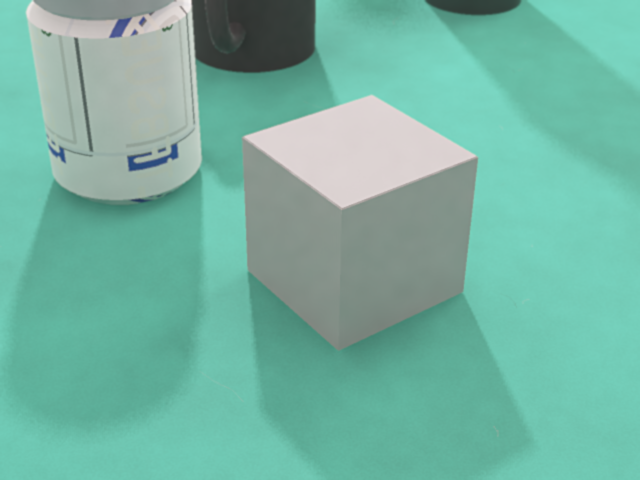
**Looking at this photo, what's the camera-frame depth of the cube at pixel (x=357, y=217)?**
Its depth is about 0.308 meters.

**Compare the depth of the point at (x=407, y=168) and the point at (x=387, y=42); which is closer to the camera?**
That would be the point at (x=407, y=168).

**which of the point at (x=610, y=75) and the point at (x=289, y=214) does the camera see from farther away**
The point at (x=610, y=75) lies farther out.

